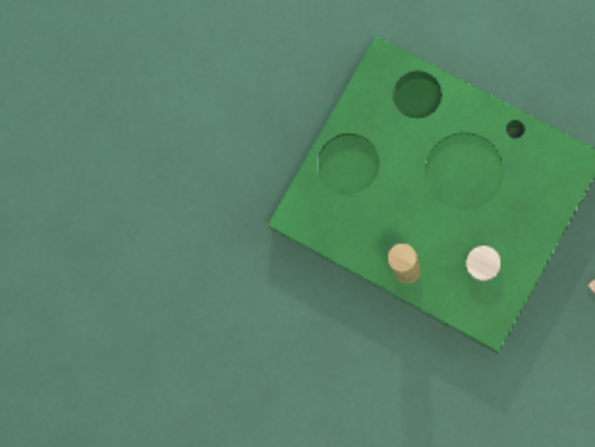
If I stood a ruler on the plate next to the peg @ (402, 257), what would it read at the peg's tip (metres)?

0.05

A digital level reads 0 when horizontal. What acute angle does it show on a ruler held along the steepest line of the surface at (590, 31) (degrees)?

0

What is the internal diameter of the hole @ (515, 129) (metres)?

0.01

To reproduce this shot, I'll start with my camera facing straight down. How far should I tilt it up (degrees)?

13

